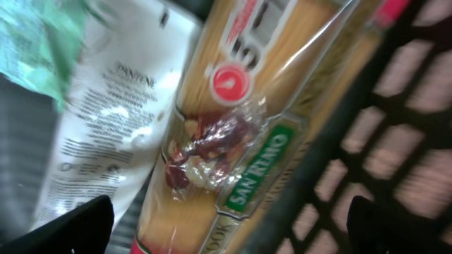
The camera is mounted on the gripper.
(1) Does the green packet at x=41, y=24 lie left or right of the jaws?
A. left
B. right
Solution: A. left
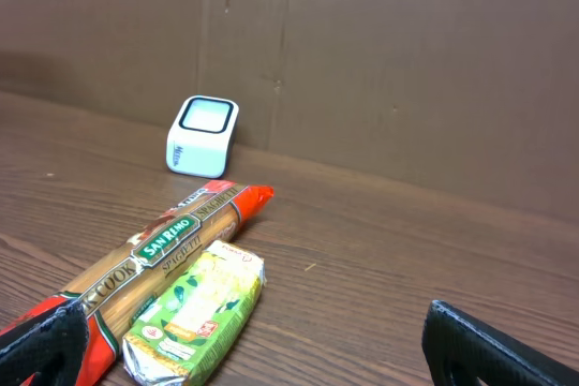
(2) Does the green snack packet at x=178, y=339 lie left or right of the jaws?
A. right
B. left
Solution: B. left
